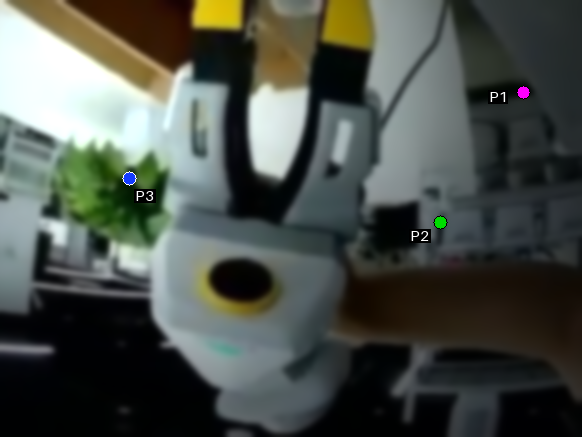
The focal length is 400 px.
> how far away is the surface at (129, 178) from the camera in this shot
733 mm.
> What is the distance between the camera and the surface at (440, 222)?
2368 mm.
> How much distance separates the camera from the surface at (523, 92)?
2251 mm.
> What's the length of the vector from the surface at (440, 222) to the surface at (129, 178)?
2057 mm.
